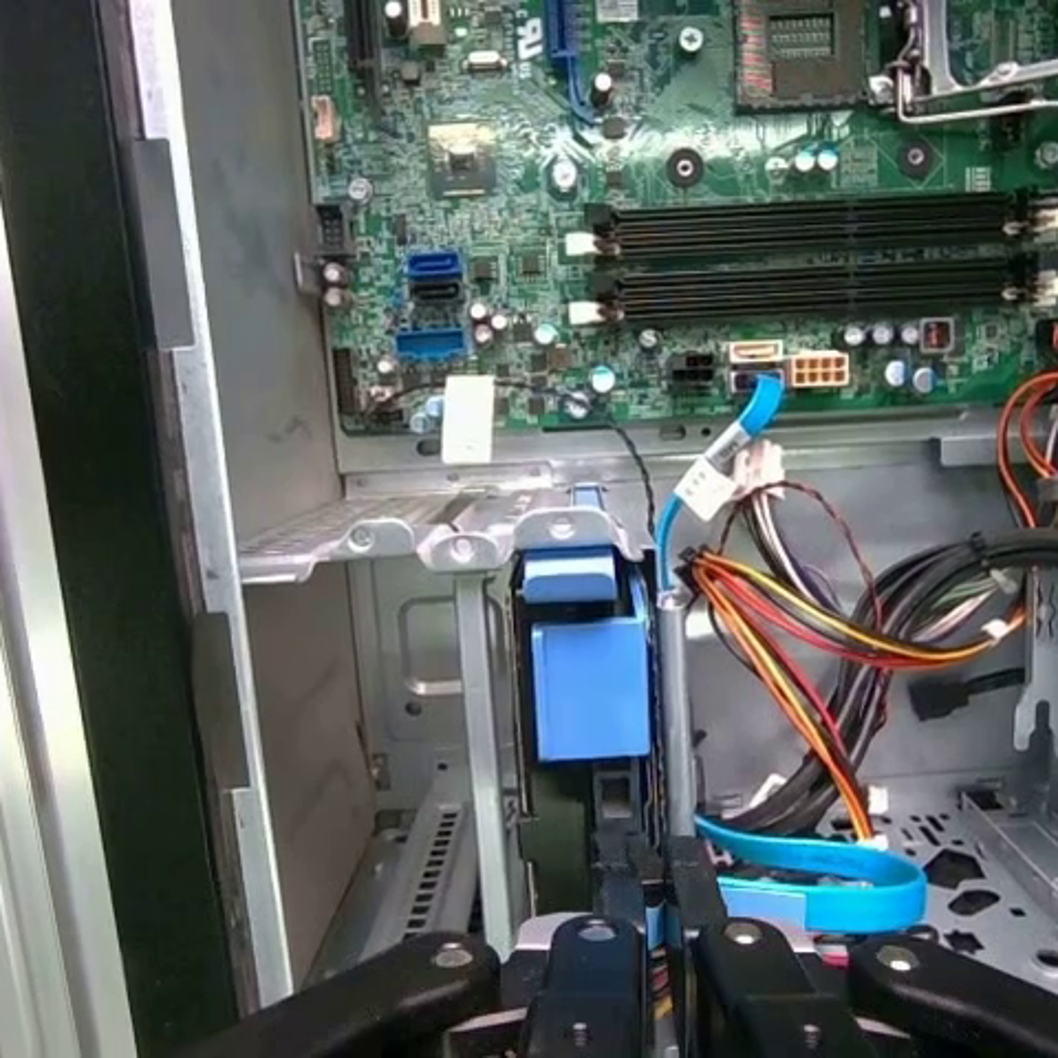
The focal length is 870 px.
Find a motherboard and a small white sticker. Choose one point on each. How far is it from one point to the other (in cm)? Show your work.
Motherboard: at (633, 208), depth ≈ 28.0 cm
Small white sticker: at (468, 424), depth ≈ 23.4 cm
Difference in the image plane ≈ 8.9 cm
Depth difference = 28.0 - 23.4 = 4.6 cm
Total distance = √(difference in the image plane² + depth difference²) = √(8.9² + 4.6²) = 10.0 cm
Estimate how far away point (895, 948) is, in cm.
10.8
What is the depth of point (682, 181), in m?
0.28
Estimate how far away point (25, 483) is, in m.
0.14
